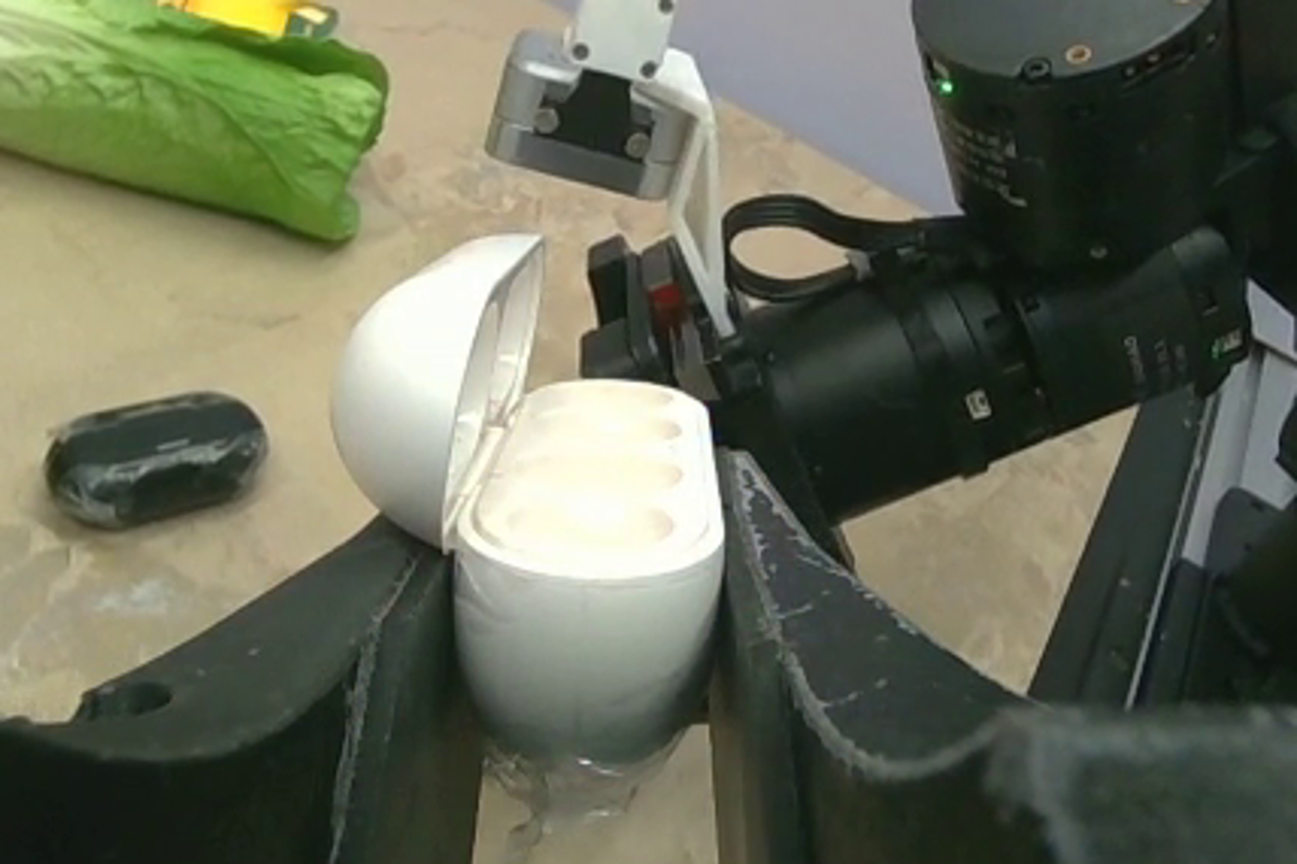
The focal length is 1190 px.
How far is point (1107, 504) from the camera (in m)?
0.553
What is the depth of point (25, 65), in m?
0.458
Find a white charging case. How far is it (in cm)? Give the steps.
Pixel: (571, 498)
Edge pixels: (432, 266), (680, 724)
Apparent size = √((680 - 432)² + (724 - 266)²) = 521 px
True size ≈ 4.8 cm
Distance from the camera = focal length · true size / apparent size = 1190 · 4.8 / 521 = 11.0 cm
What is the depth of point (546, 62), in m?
0.237
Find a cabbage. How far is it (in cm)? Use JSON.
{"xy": [19, 53], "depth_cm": 45.7}
